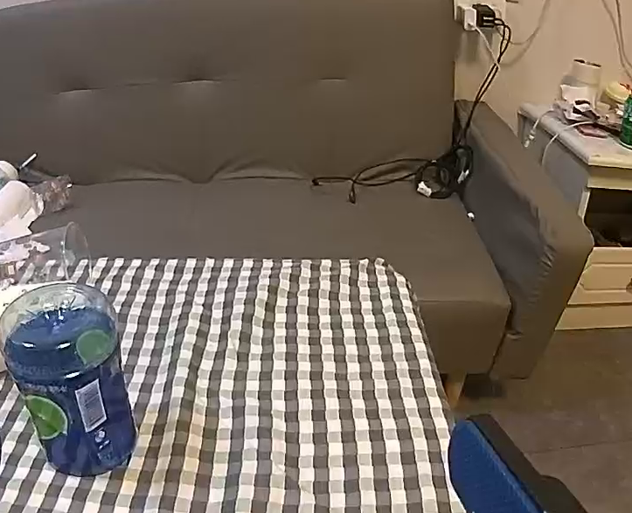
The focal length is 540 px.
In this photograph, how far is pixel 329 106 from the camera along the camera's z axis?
1.170m

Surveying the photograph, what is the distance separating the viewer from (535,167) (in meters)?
0.971

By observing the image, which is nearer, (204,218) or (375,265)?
(375,265)

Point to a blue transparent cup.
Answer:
[68,377]

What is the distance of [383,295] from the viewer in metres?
0.493

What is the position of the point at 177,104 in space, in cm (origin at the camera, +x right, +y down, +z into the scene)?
(-30.7, -34.5, 115.5)

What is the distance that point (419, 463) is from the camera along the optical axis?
0.328 m

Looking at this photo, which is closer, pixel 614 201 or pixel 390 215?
pixel 390 215

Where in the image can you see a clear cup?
[33, 254]

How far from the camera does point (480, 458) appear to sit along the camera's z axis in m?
0.096

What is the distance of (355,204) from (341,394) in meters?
0.763

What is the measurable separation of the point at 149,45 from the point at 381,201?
2.047 ft

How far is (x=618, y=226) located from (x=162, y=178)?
121.6 centimetres

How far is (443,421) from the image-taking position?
1.187 ft

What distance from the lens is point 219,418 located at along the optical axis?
1.170 ft

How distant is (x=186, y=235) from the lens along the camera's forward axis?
0.986m

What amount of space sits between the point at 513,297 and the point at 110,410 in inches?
29.67

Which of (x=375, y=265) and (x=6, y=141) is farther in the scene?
(x=6, y=141)

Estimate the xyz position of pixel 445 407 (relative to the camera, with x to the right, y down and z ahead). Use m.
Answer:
(0.096, 0.108, 0.375)
